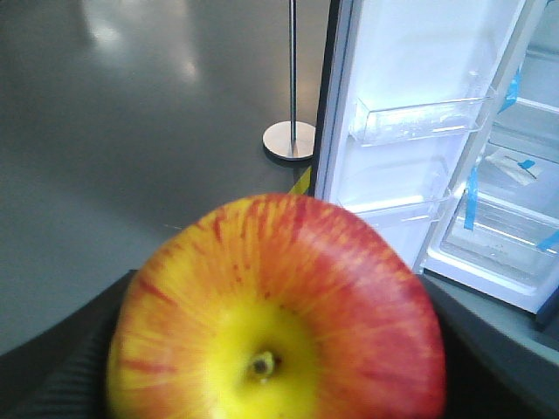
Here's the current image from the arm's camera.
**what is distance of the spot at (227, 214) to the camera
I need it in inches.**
About 4.0 inches

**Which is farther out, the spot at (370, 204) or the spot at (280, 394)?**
The spot at (370, 204)

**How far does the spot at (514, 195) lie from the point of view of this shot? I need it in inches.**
About 48.8 inches

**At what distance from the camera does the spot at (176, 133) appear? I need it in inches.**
About 79.4 inches

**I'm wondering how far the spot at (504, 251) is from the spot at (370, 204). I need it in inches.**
About 20.8 inches

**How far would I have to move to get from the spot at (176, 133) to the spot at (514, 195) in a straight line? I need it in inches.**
About 55.6 inches

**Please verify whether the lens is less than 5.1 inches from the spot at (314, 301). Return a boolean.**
True

